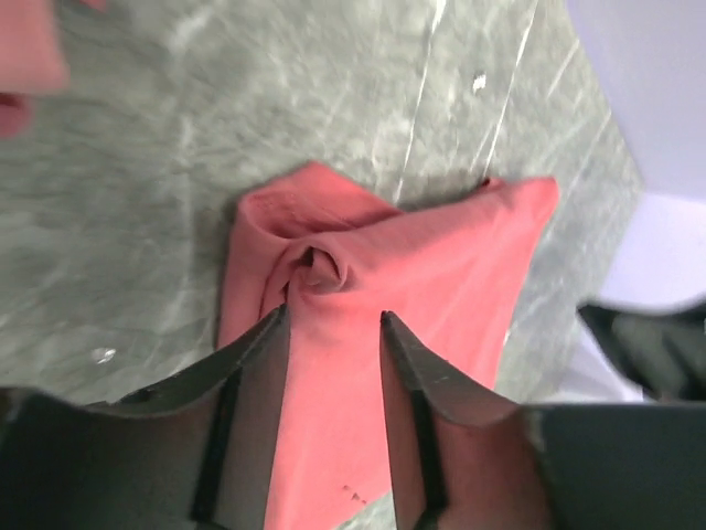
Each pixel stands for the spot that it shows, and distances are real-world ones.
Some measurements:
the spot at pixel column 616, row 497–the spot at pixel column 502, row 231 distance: 25.9 cm
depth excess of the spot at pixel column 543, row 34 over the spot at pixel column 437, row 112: 5.6 cm
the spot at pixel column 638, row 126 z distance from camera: 48.9 cm
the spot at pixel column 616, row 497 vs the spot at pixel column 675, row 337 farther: the spot at pixel column 675, row 337
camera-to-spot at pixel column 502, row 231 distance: 27.3 cm
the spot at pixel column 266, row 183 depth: 18.7 cm
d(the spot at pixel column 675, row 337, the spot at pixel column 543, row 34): 23.4 cm
